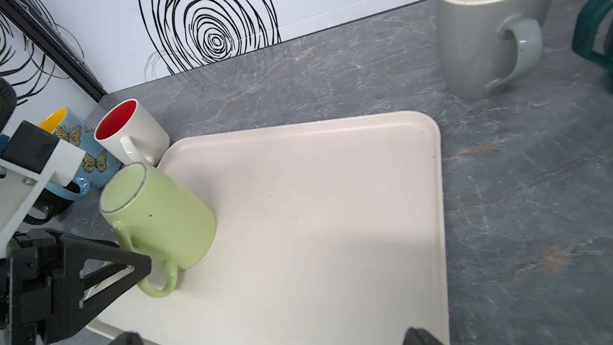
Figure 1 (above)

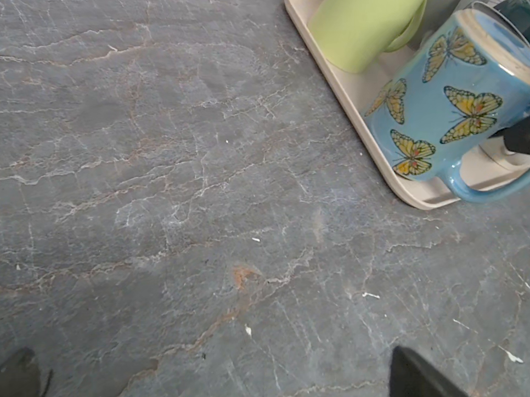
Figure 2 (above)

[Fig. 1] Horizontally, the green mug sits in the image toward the left.
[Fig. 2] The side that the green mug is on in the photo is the right.
